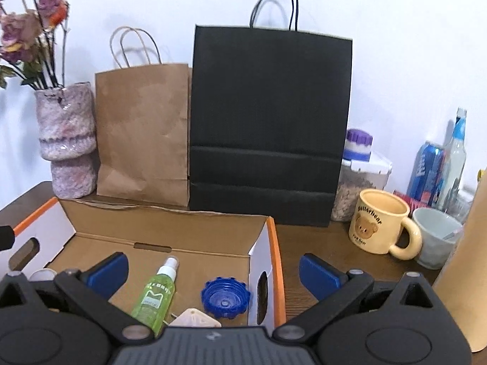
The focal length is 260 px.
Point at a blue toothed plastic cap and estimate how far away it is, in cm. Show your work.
Position in the image: (224, 297)
Endpoints: (200, 297), (249, 298)
Span in the image = sqrt((249 - 200)^2 + (298 - 297)^2) = 49 px
True span: about 5.3 cm
Distance = focal length * true span / span in the image = 260 * 5.3 / 49 = 28.1 cm
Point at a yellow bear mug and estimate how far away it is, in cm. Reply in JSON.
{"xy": [380, 219], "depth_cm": 34.2}
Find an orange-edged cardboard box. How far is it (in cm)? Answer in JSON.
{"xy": [59, 235], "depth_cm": 34.9}
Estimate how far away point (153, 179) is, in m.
0.489
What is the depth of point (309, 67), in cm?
34.7
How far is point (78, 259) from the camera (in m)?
0.336
